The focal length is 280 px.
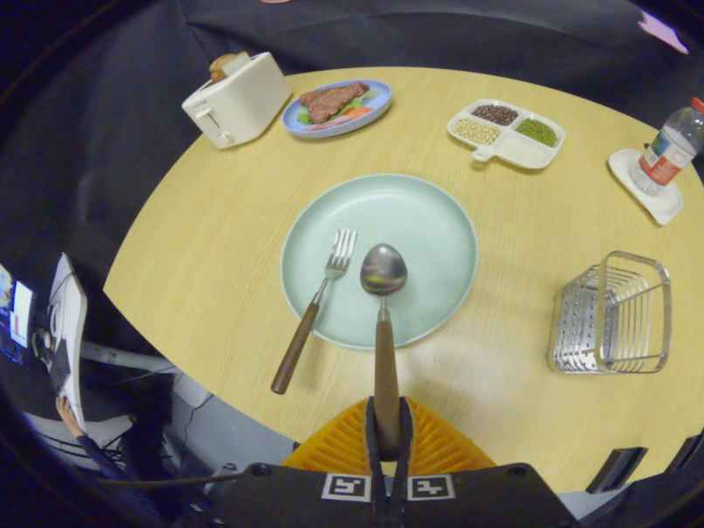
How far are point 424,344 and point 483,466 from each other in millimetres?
188

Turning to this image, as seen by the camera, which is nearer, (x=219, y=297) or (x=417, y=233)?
(x=417, y=233)

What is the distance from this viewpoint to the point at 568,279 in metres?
0.23

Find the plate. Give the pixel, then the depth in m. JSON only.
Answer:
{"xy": [443, 220], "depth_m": 0.288}

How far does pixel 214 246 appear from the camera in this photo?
37.3cm

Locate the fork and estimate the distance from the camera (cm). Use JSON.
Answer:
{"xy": [317, 307], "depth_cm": 25.7}

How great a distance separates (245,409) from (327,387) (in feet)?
0.37

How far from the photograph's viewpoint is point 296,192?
0.38 meters

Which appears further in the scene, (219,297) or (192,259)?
(192,259)

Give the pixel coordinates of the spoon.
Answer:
(384,324)

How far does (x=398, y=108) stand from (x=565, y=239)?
1.238 ft

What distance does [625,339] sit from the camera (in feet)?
0.57

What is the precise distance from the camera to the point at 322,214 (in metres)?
0.33

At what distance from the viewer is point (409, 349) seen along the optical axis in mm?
250

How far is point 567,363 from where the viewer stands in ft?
0.57

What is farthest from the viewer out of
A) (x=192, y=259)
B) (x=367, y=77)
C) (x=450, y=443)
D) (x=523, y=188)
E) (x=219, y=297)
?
(x=367, y=77)

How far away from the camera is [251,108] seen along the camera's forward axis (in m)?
0.41

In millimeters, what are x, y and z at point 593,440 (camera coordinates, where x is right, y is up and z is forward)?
(238, -211, 143)

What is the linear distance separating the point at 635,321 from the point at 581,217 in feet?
0.53

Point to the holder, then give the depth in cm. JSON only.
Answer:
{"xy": [612, 314], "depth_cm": 18.6}

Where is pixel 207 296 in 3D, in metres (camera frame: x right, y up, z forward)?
(-0.195, -0.046, 0.338)
